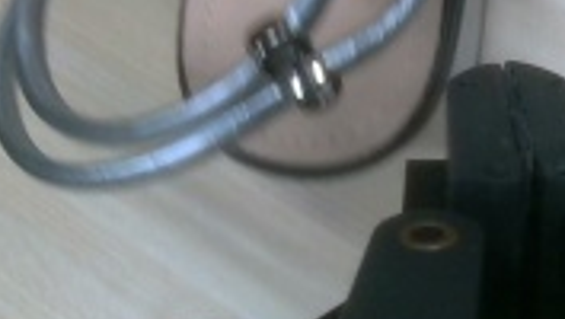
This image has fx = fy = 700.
How much distance lies between point 129,62 and point 1,173, point to point in centimeters? Just the number.
=> 4.7
Need the farther of point 202,275 and point 547,231 from the camera.
=> point 202,275
Give the 3D distance separating point 189,285 and point 489,94. Use centimeters. Just the number.
=> 12.0
Of the two, point 39,250 and point 489,94, which is closest to the camera?
=> point 489,94
Quick one: depth of point 189,285 in centimeters? Just the number.
=> 19.3
